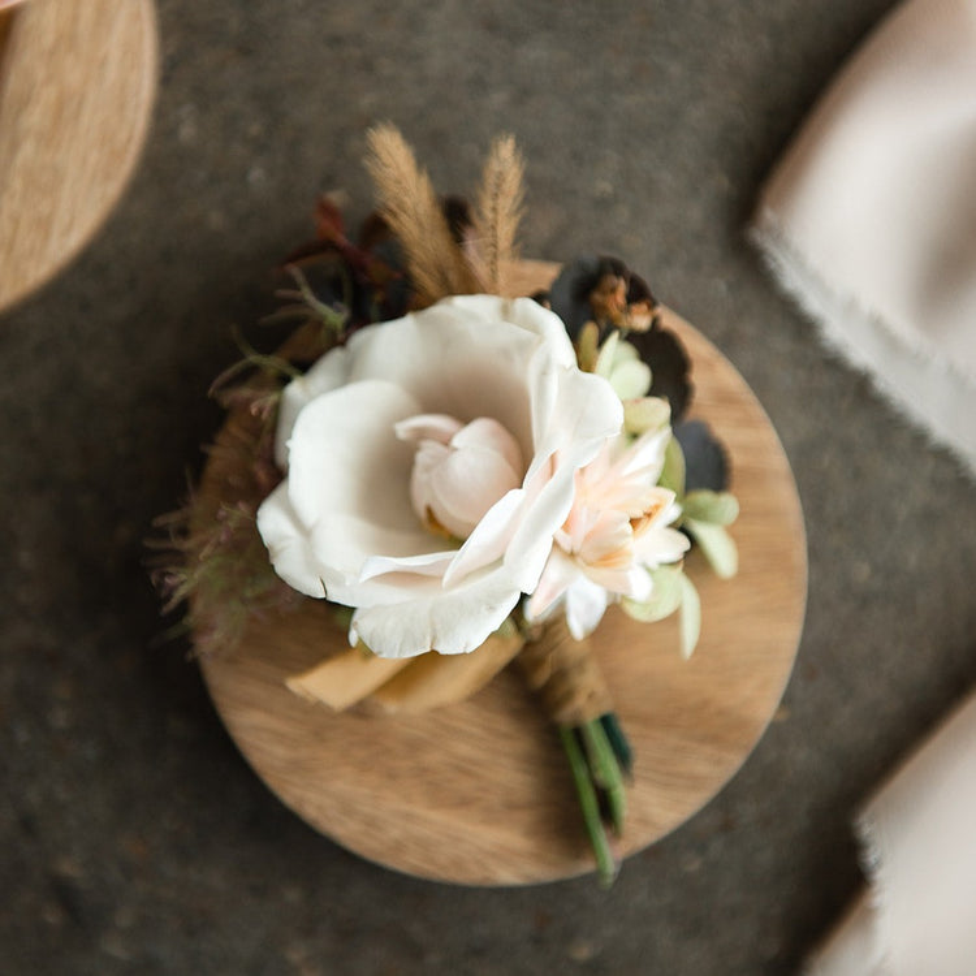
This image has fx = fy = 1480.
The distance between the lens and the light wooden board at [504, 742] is 11.3 inches.
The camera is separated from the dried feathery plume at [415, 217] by 9.5 inches.
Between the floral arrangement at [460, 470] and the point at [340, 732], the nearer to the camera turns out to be the floral arrangement at [460, 470].
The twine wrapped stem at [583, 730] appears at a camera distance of 11.1 inches.
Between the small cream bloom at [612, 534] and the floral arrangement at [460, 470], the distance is 1.0 inches.
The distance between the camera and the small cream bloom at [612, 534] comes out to 8.6 inches.
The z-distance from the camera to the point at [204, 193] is 14.2 inches.
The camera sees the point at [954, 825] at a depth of 13.4 inches.
